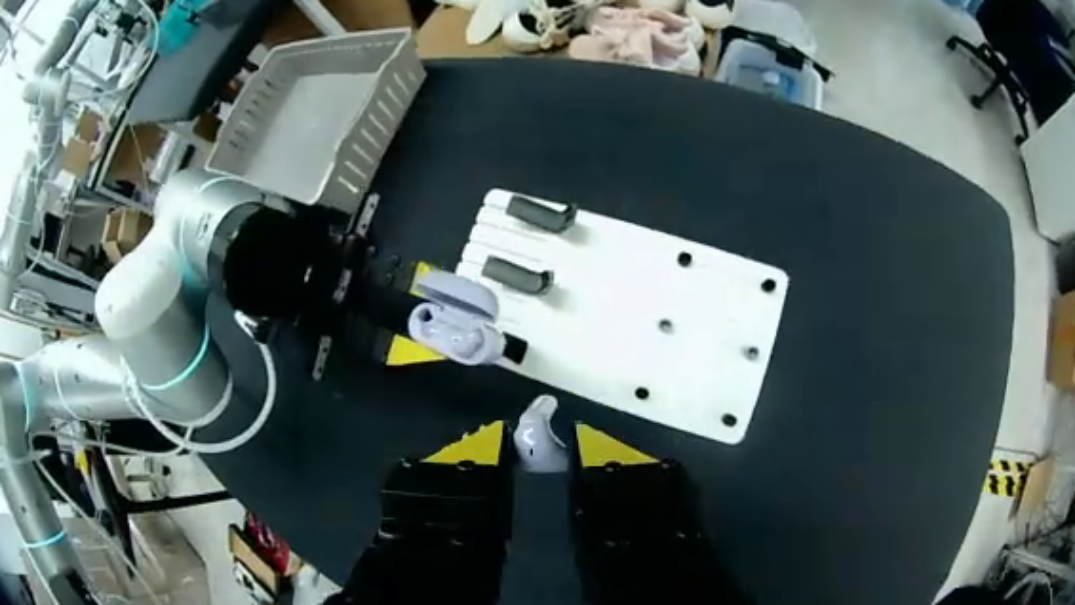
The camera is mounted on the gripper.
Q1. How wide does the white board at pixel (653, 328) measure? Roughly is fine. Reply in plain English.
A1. The width of the white board at pixel (653, 328) is 0.16 m.

